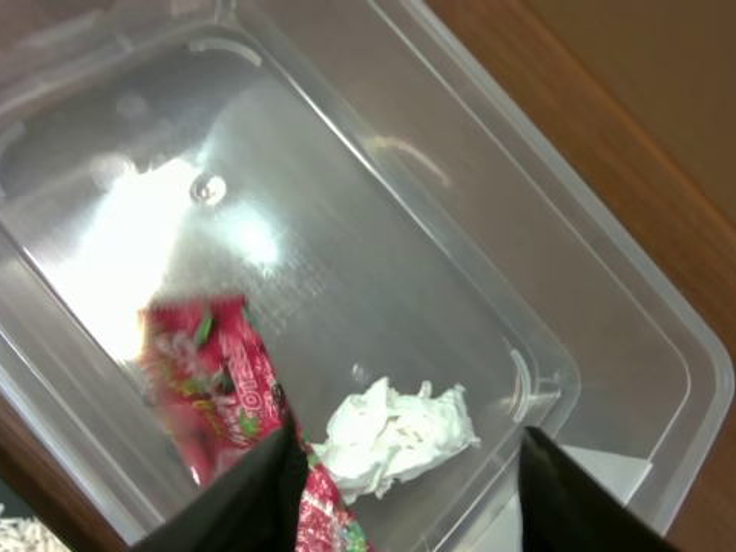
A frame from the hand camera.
If the crumpled white tissue tows the red snack wrapper behind it, which way is the pair heading in the image, right or left?
=> right
Starting at the crumpled white tissue and applying the offset to the red snack wrapper twice, on which side of the red snack wrapper do you land, right or left?
=> left
